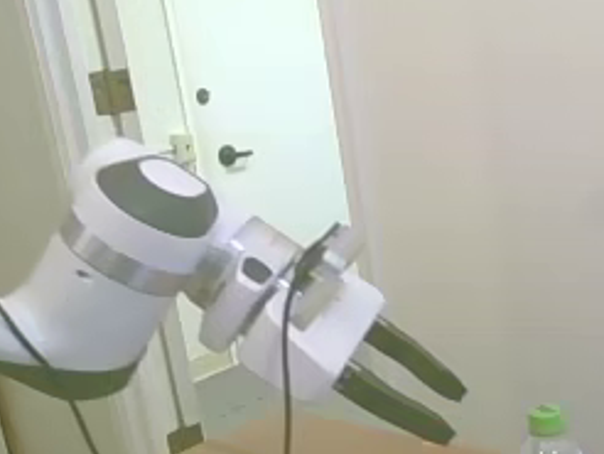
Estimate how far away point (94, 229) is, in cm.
64.0
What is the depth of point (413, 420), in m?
0.74
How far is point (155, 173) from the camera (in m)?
0.67
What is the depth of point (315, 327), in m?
0.72
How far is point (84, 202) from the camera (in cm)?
64.5
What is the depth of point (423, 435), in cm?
74.3
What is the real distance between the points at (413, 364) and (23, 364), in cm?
31.3
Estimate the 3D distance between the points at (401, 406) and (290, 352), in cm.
10.1
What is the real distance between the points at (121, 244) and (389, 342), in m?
0.26
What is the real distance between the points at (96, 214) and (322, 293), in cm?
21.1
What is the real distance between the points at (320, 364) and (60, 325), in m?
0.18
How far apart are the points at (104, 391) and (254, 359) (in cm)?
11.1
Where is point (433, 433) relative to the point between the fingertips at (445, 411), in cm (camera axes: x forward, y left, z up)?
-4.5, 1.1, -1.2
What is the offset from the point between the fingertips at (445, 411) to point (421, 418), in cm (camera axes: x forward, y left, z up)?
-5.0, 2.0, 0.0
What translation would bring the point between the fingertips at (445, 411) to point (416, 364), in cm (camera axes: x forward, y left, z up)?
3.5, 2.4, 3.6
